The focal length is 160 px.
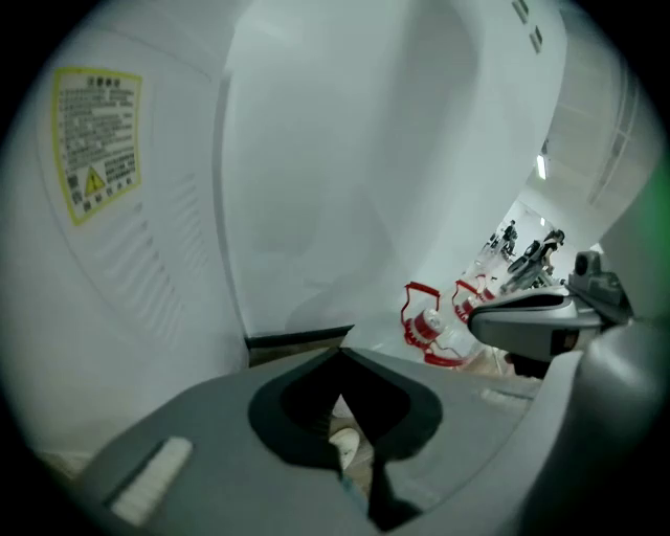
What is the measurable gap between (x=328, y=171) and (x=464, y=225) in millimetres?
487

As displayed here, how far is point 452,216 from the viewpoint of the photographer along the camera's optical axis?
15.30 inches

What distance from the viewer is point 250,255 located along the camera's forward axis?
289 mm

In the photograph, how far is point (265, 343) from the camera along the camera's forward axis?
54.2cm

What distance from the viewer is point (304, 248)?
1.052 feet

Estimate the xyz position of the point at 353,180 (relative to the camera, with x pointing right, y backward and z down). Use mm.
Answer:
(28, -251, -153)

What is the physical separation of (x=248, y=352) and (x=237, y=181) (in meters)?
0.596

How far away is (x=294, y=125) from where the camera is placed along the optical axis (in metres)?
0.166

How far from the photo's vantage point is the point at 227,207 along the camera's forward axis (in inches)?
8.36

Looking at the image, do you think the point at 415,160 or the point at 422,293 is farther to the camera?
the point at 422,293

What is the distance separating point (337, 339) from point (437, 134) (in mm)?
792

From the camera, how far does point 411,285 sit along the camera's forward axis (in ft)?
1.111

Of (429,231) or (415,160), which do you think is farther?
(429,231)

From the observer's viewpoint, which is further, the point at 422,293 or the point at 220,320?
the point at 422,293

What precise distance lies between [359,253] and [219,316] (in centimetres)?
32.3

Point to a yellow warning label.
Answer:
(97, 141)

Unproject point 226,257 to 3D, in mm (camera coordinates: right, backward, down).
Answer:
(-209, -263, -22)

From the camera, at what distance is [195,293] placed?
0.480ft
